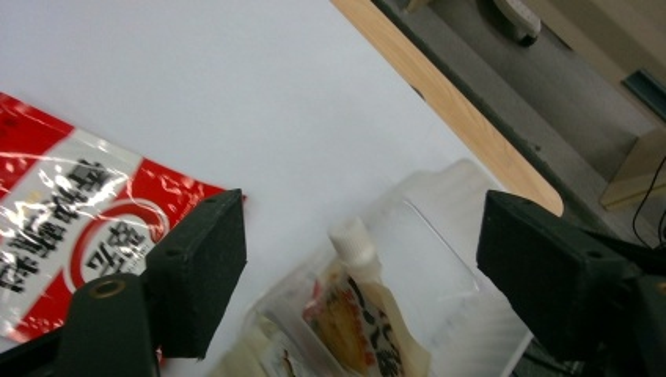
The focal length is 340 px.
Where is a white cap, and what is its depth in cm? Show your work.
Pixel: (347, 234)
Edges: (341, 260), (373, 244)
Apparent size = sqrt((373 - 341)**2 + (260 - 244)**2) = 36 px
True size ~ 1.7 cm
Depth = focal length * true size / apparent size = 340 * 1.7 / 36 = 16.1 cm
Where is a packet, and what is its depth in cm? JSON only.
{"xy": [93, 200], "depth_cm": 27.6}
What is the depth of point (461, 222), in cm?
33.5
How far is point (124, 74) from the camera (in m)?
0.333
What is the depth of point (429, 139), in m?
0.411
